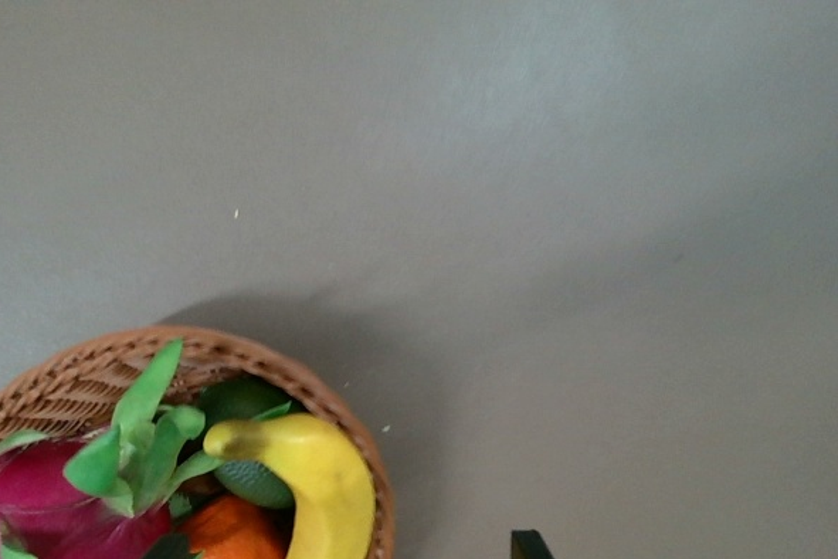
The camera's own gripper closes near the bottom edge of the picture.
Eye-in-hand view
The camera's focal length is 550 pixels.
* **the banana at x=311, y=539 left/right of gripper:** left
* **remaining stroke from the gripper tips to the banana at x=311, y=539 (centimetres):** 12
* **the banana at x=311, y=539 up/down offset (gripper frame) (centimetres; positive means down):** 6
